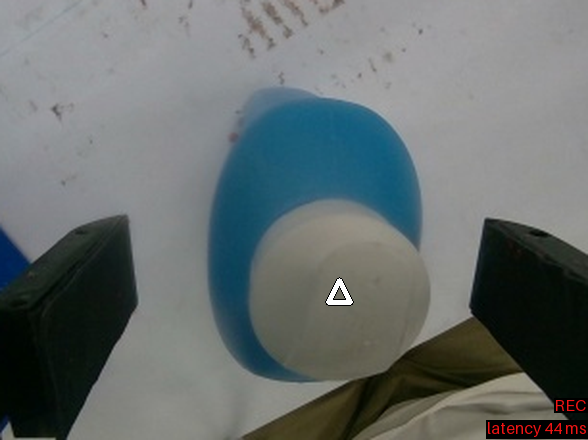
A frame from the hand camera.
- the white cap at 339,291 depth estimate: 65 millimeters
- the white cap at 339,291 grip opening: 32 millimeters
